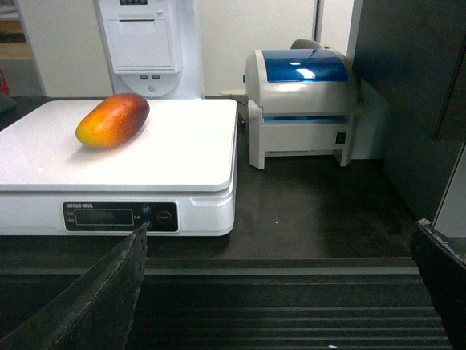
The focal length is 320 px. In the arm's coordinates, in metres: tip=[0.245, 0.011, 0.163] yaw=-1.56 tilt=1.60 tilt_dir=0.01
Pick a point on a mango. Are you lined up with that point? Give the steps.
Mango: at (111, 120)
Going straight down, the gripper lands: below the picture
Offset right in the picture ≈ -0.184 m
Offset up in the picture ≈ 0.305 m
Picture right, in the arm's axes = (cos(yaw), sin(yaw)) = (cos(-1.56), sin(-1.56)) = (0.011, -1.000)
Picture up, in the arm's axes = (-sin(yaw), cos(yaw)) = (1.000, 0.011)
Move = offset right * picture right + offset up * picture up = -0.184 * (0.011, -1.000) + 0.305 * (1.000, 0.011) = (0.303, 0.187) m
New position = tip + move = (0.245, 0.011) + (0.303, 0.187) = (0.548, 0.198) m
Length of the move = sqrt(0.303^2 + 0.187^2) = 0.356 m
Lined up (within 0.02 m)? 0.356 >= 0.02, so no
